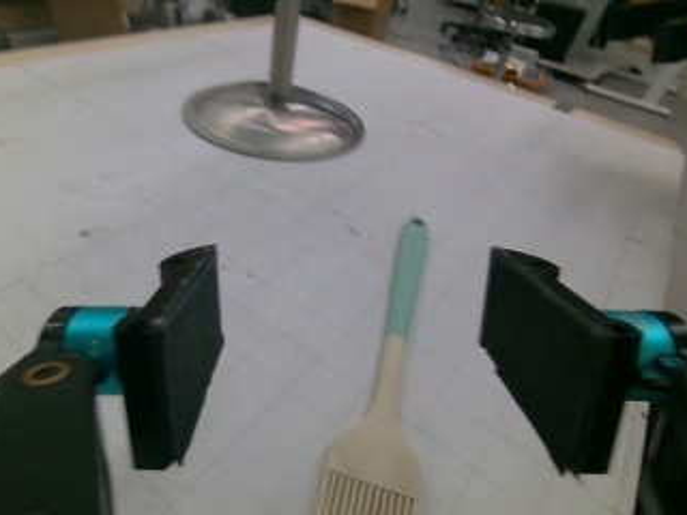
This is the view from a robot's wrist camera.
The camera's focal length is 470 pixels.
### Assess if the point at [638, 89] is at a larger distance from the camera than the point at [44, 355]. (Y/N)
Y.

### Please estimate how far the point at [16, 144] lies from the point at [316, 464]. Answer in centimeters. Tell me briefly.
approx 27.7 cm

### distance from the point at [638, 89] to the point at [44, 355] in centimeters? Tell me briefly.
About 377.9 cm, straight-line.

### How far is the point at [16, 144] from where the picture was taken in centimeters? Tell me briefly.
28.3 cm, roughly.

